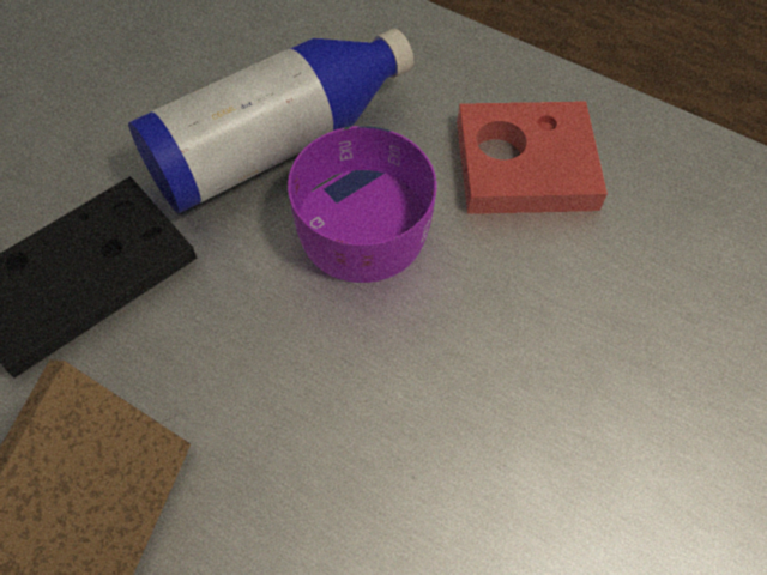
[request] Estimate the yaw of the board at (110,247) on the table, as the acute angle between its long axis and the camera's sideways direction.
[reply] around 41 degrees
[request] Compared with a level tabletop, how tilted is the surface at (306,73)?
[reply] around 18 degrees
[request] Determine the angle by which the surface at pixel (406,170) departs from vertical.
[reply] around 4 degrees
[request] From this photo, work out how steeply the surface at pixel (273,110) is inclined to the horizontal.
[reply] around 40 degrees
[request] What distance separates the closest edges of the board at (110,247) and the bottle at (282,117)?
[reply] around 0.7 cm
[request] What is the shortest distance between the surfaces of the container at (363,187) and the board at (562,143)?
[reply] around 2.6 cm
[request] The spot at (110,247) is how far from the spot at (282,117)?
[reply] around 13.2 cm
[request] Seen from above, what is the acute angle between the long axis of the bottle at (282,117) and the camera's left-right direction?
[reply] around 35 degrees
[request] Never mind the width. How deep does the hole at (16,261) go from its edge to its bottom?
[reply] around 1.2 cm
